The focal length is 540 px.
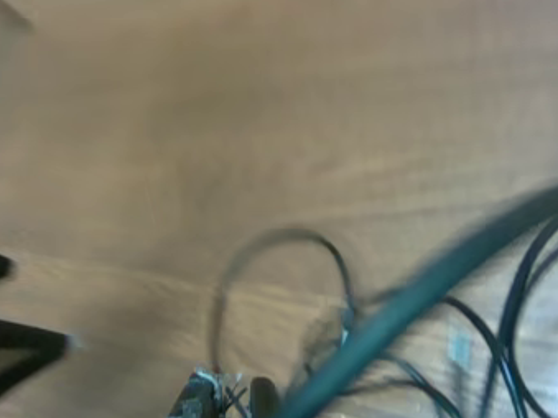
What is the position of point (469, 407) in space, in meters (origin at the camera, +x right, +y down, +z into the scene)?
(0.121, 0.126, 0.348)

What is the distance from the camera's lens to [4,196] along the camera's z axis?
705 millimetres

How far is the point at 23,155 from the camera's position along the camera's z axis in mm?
721

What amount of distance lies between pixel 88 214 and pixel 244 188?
0.213m

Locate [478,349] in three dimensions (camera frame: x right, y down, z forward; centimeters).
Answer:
(12.9, 9.2, 35.7)

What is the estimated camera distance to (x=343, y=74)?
0.499 m

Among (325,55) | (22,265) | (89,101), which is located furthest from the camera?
(89,101)

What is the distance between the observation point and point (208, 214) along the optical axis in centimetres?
51.4

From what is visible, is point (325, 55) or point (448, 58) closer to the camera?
point (448, 58)

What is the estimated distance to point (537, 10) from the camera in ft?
1.408

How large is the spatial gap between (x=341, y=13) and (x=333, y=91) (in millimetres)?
89

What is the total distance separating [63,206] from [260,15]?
12.72 inches

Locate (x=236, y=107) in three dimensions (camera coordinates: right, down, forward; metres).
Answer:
(-0.045, -0.105, 0.550)

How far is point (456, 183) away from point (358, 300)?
114 millimetres

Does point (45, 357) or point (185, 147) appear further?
point (185, 147)

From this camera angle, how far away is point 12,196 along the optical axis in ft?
2.283

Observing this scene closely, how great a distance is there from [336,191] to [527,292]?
0.164 metres

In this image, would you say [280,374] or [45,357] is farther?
[280,374]

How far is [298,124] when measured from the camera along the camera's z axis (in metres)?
0.502

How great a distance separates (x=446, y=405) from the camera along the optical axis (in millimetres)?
354

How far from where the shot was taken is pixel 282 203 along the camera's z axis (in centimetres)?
47.7

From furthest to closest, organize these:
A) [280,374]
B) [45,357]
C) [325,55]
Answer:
[325,55] → [280,374] → [45,357]

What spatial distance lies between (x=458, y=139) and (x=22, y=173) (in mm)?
567
